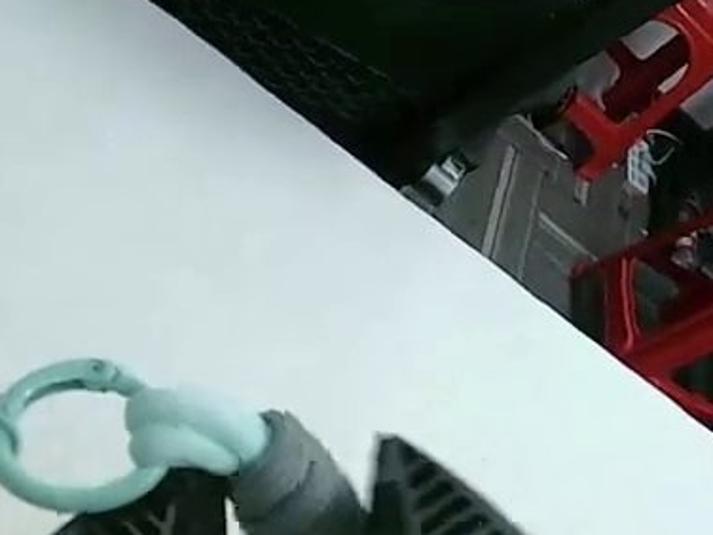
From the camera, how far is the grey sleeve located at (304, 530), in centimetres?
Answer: 12.1 centimetres
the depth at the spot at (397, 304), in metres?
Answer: 0.487 metres
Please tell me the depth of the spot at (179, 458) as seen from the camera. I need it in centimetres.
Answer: 11.7 centimetres
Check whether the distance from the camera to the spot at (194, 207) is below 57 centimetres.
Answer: Yes
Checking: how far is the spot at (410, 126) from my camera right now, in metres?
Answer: 0.691 metres
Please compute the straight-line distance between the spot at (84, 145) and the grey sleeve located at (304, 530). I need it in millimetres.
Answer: 342 millimetres
